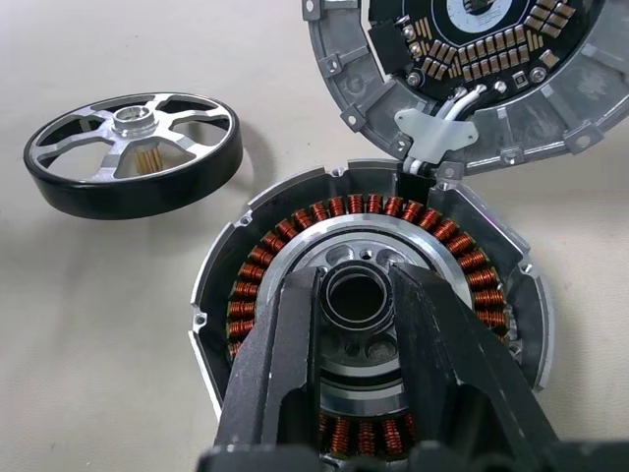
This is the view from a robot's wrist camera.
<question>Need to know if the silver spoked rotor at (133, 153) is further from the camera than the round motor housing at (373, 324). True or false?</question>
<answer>True</answer>
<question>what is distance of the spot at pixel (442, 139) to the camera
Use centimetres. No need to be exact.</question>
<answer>About 12 centimetres</answer>
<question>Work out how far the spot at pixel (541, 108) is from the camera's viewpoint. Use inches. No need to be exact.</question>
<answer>About 4 inches</answer>
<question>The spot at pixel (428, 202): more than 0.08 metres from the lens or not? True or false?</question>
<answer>True</answer>
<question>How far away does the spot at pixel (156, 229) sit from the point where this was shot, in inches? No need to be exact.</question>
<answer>About 6 inches</answer>
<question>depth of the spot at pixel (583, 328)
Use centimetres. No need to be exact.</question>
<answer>About 12 centimetres</answer>
